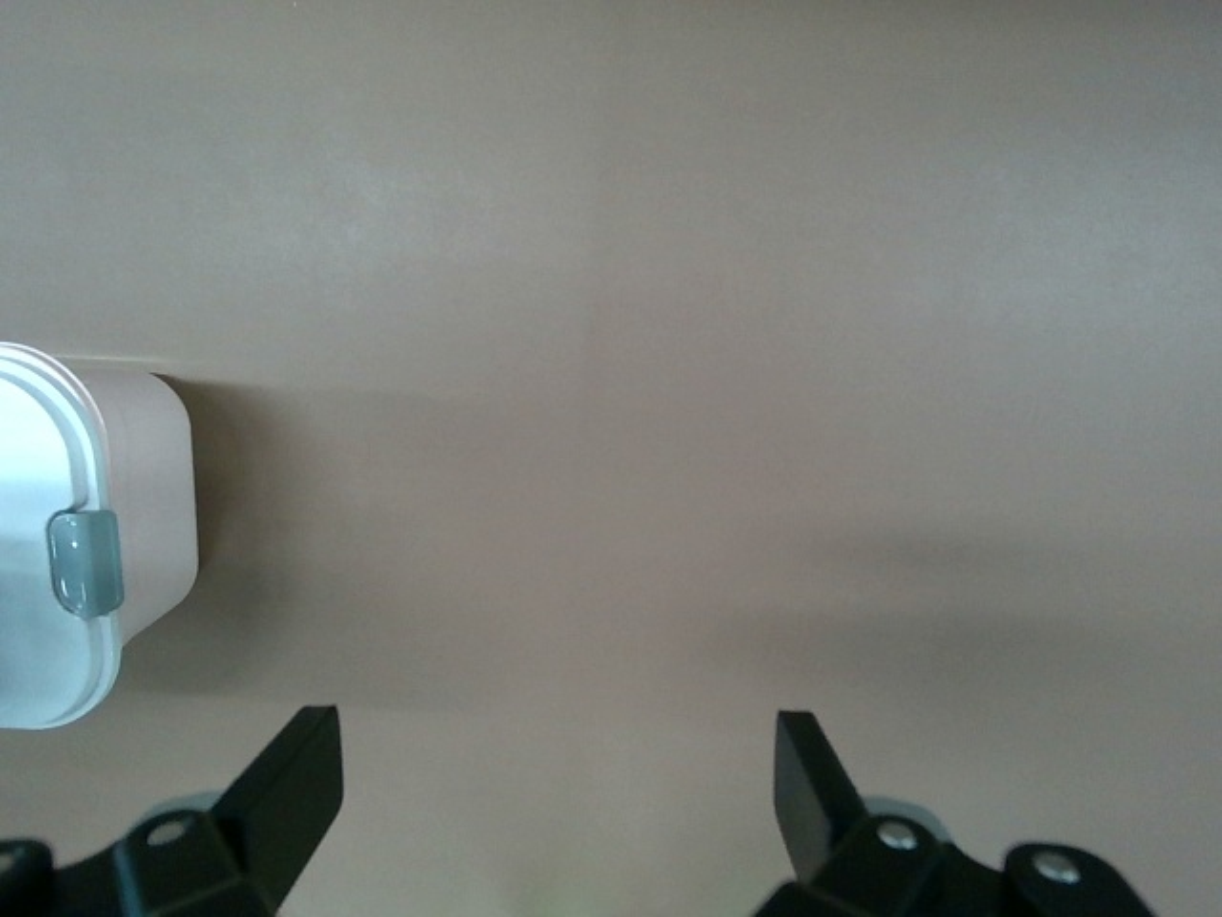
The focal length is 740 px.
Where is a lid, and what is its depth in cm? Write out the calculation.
Position in the image: (62, 574)
Endpoints: (61, 365), (61, 723)
Apparent span = 723 - 365 = 358 px
Actual span ≈ 21.9 cm
Depth = focal length × actual span / apparent span = 740 × 21.9 / 358 = 45.3 cm
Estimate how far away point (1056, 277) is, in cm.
53.7
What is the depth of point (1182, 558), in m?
0.567
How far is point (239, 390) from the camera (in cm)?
57.3
